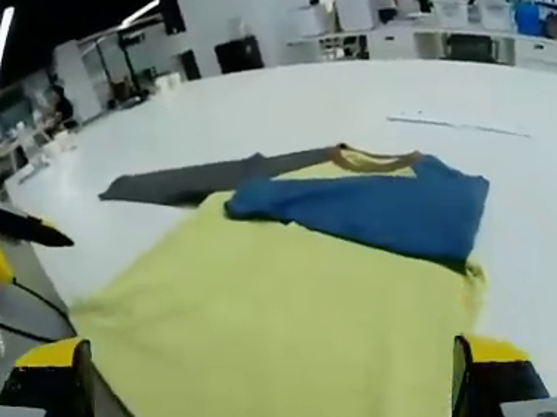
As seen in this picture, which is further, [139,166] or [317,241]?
[139,166]

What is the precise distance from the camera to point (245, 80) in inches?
46.88

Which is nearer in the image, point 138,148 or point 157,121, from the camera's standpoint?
point 138,148

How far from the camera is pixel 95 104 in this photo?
5.688 meters

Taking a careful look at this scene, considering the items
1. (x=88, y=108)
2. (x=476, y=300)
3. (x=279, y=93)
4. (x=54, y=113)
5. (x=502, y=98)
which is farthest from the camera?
(x=88, y=108)

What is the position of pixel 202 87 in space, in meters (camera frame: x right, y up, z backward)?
(-0.343, 0.547, -1.319)

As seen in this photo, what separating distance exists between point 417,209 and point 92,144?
45.94 inches

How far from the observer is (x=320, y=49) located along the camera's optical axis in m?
3.096

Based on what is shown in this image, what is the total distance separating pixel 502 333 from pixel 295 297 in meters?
0.178

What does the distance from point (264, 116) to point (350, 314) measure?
58.2cm

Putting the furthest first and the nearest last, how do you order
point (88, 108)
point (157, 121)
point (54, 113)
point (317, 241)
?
point (88, 108) > point (54, 113) > point (157, 121) > point (317, 241)

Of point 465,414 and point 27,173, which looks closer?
point 465,414

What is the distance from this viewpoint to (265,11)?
8.575 feet

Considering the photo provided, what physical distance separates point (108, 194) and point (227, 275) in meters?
0.398

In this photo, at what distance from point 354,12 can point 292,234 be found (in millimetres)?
2461

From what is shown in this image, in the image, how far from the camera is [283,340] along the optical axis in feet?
0.759

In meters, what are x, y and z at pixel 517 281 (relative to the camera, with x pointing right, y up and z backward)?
(0.207, -0.063, -0.207)

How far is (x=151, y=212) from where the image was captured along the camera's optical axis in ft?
1.519

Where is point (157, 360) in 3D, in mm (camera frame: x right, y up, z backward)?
(-104, -132, -235)

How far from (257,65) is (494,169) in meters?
2.746

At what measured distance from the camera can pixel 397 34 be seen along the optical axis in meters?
1.978

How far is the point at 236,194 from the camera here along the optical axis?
0.420 meters

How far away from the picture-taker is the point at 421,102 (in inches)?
23.17
